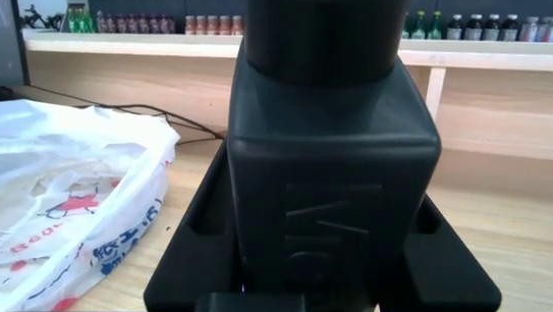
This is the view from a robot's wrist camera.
> Work out how far the surface at (209, 297) is from the camera's viewpoint. I need it in cm.
approximately 6.3 cm
> Between the surface at (32, 260) and the surface at (539, 137), which is nearer the lens?
the surface at (32, 260)
> Distance between the surface at (539, 137) and the surface at (141, 241) please
I need it in cm.
approximately 56.3 cm
> I'd like to know the distance between the surface at (257, 104) and the surface at (209, 297). I need it in cm.
approximately 3.7 cm
> Could you estimate how far the surface at (219, 43) is from the camera, in cm?
approximately 49.8 cm
> Who's farther from the camera here, the surface at (257, 104) or the surface at (141, 241)?
the surface at (141, 241)
> Roughly how far is the surface at (32, 260) from the surface at (219, 43) in the actual scene, in cm?
approximately 35.7 cm
> Need depth of the surface at (297, 214) from the camera. I need it in cm.
approximately 6.3 cm
